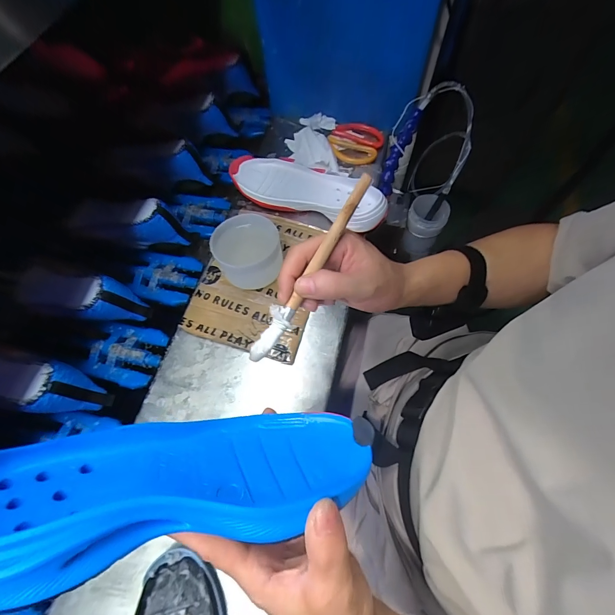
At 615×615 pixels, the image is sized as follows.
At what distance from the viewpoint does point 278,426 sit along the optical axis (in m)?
0.27

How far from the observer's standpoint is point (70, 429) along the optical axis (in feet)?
1.52

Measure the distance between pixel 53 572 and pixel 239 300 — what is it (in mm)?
361

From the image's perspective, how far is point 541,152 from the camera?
122.7 cm

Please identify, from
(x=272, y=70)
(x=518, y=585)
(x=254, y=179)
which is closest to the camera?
(x=518, y=585)

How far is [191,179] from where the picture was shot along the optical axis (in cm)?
63.1

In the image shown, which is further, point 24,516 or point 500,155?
point 500,155

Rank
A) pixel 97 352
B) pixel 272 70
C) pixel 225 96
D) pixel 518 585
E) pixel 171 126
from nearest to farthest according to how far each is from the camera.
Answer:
pixel 518 585 < pixel 97 352 < pixel 272 70 < pixel 171 126 < pixel 225 96

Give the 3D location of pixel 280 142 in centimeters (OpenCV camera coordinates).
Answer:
(-5.6, -34.0, 67.4)

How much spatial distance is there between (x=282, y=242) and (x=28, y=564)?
1.483 feet

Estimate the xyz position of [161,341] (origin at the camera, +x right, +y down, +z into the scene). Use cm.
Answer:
(-23.1, 5.4, 52.0)

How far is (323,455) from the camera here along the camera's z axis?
0.24 meters

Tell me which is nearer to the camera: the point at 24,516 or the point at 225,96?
the point at 24,516

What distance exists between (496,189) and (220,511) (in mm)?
1533

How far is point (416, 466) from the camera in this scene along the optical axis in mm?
334

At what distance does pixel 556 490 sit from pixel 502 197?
149.3cm

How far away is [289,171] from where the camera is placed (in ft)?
1.94

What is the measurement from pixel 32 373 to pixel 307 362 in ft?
1.15

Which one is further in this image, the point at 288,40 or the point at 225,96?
the point at 225,96

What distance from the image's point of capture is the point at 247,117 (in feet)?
2.51

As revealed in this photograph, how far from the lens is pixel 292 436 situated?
259mm

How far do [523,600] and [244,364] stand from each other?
13.85 inches

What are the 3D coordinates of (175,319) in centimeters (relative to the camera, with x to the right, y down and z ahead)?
(-21.5, 2.0, 53.3)
